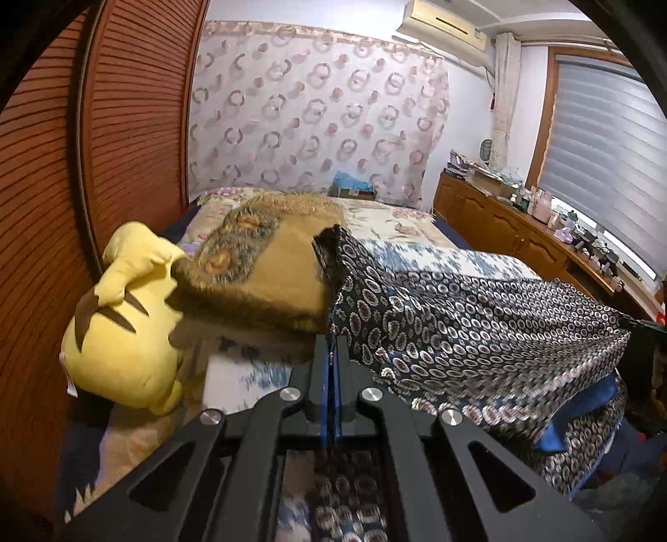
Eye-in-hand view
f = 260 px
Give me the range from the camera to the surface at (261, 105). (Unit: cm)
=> Estimated at 159.0 centimeters.
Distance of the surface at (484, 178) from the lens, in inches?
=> About 64.6 inches from the camera.
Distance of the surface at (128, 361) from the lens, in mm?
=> Roughly 276 millimeters.
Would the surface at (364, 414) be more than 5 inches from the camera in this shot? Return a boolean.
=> false
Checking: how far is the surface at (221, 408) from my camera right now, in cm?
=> I'd say 16.6 centimeters.
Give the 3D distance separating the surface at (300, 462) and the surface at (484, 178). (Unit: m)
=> ~2.131 meters
